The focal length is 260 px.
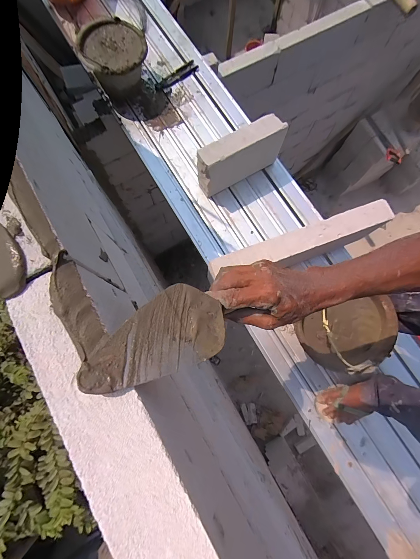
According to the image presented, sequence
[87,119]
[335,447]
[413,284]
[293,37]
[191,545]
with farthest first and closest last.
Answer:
[87,119] → [293,37] → [335,447] → [413,284] → [191,545]

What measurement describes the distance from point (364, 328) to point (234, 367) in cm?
211.0

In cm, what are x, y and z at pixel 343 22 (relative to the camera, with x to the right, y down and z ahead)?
(63.7, -123.3, 126.4)

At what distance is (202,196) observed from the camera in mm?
1004

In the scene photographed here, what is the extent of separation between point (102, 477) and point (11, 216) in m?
0.255

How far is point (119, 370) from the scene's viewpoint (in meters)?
0.234

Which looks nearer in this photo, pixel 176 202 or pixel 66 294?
pixel 66 294

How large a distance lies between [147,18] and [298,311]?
5.217ft

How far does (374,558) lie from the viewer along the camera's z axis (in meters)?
1.726

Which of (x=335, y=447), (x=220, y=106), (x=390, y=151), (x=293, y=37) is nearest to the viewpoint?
(x=335, y=447)

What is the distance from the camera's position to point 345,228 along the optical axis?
0.785 metres

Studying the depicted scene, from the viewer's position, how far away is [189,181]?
40.34 inches

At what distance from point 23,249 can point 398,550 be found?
1220 mm

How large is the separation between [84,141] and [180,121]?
0.454m

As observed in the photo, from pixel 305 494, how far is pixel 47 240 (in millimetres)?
2369

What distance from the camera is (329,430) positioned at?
848 millimetres

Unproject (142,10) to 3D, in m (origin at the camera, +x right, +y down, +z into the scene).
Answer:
(-0.318, -1.262, 1.237)

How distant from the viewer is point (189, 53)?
3.835 ft

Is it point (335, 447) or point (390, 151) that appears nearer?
point (335, 447)

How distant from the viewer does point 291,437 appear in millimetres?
2375

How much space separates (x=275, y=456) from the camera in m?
2.240

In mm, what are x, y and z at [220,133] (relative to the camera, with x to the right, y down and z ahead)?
(43, -586, 1061)

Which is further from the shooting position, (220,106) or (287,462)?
(287,462)
